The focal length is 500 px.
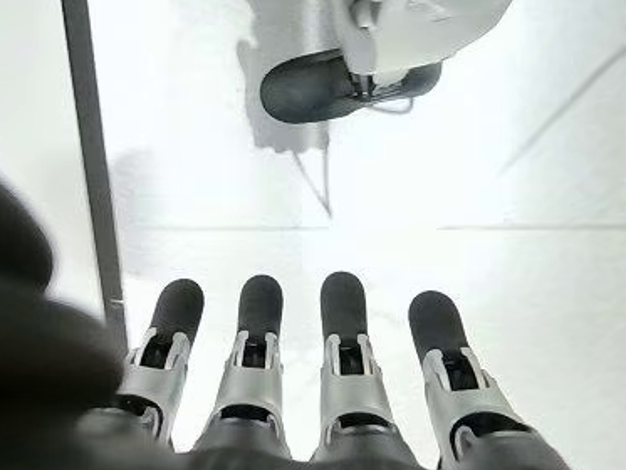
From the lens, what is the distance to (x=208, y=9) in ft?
1.788

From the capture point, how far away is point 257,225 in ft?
1.865

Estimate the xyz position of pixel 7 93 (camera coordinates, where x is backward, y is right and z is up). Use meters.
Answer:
(-0.402, -0.250, 0.116)

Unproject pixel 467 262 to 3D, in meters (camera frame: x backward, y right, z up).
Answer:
(-0.552, 0.163, -0.031)

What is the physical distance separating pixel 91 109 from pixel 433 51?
385 mm

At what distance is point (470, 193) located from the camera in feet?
1.785

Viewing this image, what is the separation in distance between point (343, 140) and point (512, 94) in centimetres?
16.6

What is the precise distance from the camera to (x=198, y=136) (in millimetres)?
563

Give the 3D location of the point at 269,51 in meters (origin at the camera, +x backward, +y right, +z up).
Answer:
(-0.545, -0.047, 0.189)

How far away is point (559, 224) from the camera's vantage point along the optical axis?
53.9 centimetres

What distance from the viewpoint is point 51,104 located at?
0.453m

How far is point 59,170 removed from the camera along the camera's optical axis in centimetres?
45.9

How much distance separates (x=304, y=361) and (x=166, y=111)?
0.326 m

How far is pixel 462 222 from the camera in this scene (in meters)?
0.548

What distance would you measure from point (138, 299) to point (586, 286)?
49.3cm

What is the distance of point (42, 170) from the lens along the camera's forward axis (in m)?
0.437

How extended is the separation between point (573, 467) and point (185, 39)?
635mm

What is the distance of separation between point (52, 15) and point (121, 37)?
10.4cm
